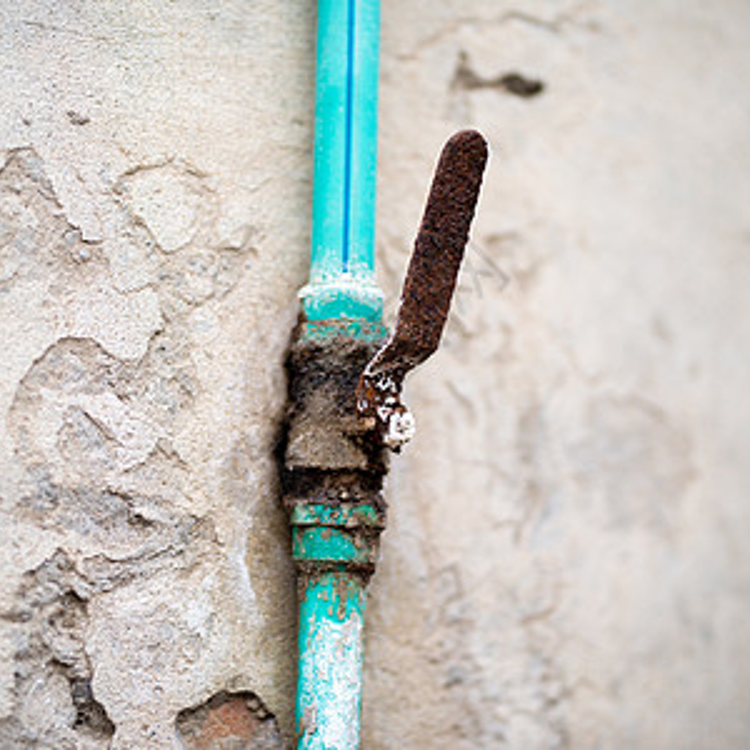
I want to know how far the rusted metal fitting at <426, 288> is from the camera. Answer in cm. Round it. Tell me briefly.
Answer: Roughly 56cm.
Longest visible extent of the rusted metal fitting at <426, 288>? Answer in cm. Round it. Tell me briefly.
Answer: Roughly 10cm.
